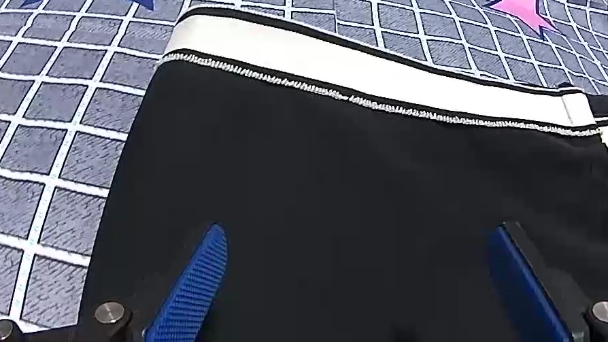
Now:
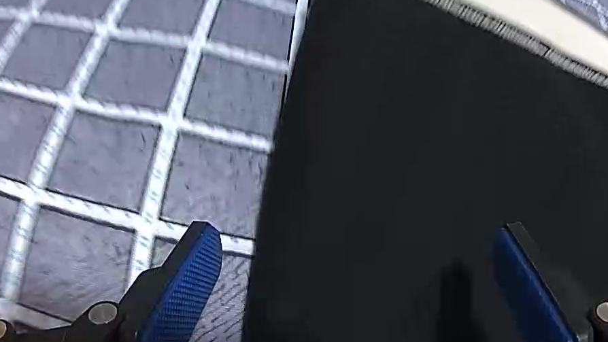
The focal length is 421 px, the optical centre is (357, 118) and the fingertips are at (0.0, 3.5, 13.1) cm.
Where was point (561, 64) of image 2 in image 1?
[368, 105]
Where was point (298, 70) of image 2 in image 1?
[133, 138]
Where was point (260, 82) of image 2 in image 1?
[114, 150]
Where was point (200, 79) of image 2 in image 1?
[73, 150]
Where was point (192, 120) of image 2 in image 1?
[64, 179]
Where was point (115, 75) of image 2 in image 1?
[20, 151]
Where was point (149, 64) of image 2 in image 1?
[41, 142]
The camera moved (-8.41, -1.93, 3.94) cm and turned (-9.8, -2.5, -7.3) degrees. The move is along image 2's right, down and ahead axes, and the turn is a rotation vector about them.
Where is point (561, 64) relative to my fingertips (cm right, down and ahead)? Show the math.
Match in image 1: (368, 105)
Lens distortion: too large to triangulate
Estimated depth ~ 19.0 cm
Right of the camera ~ 10.1 cm
Down from the camera ~ -2.7 cm
From the fingertips = (right, down, depth) - fingertips = (10.1, -2.7, 19.0) - (0.0, 3.5, 13.1) = (10.1, -6.2, 5.9) cm
Would closing now pinch that exact spot? no
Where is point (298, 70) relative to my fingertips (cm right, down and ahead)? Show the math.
Match in image 1: (133, 138)
Lens distortion: too large to triangulate
Estimated depth ~ 16.0 cm
Right of the camera = (x - centre x) * depth / focal length = (298 - 357) * 16.0 / 421 = -2.2 cm
Down from the camera = (y - centre y) * depth / focal length = (70 - 118) * 16.0 / 421 = -1.8 cm
From the fingertips = (right, down, depth) - fingertips = (-2.2, -1.8, 16.0) - (0.0, 3.5, 13.1) = (-2.2, -5.3, 2.9) cm
Would closing now pinch that exact spot? no
